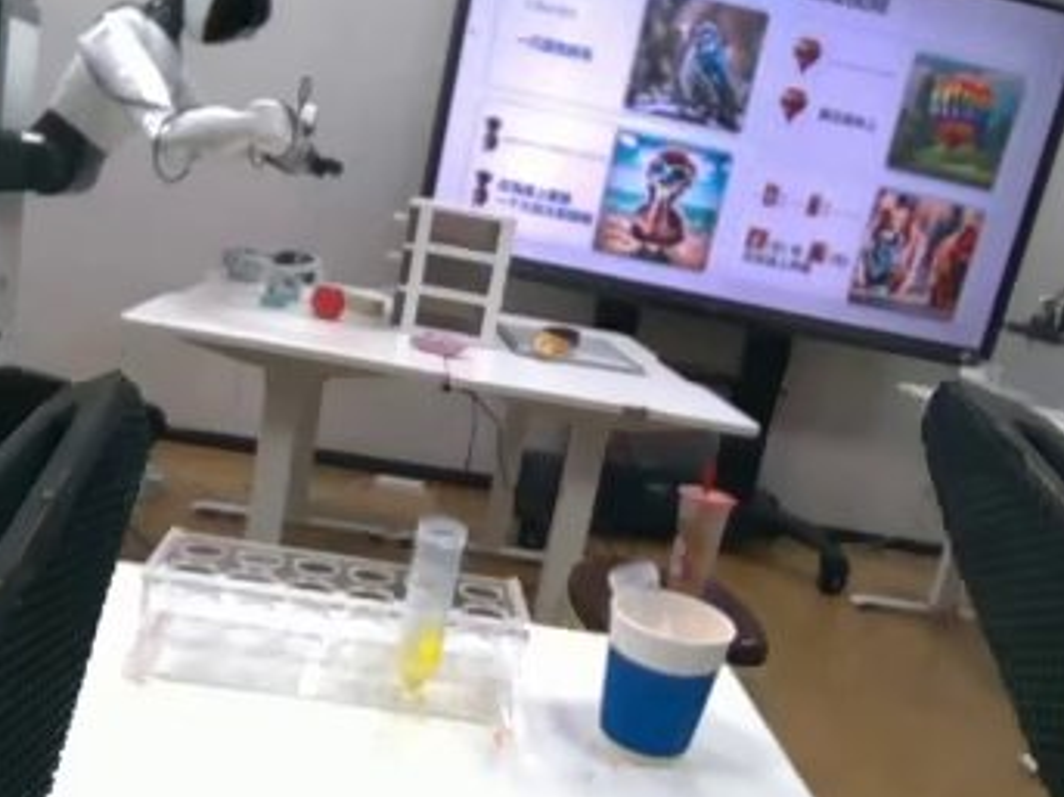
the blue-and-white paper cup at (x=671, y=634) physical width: 6.6 cm.
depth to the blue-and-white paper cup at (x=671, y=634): 65.7 cm.
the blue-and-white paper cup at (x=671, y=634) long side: 10.4 cm.
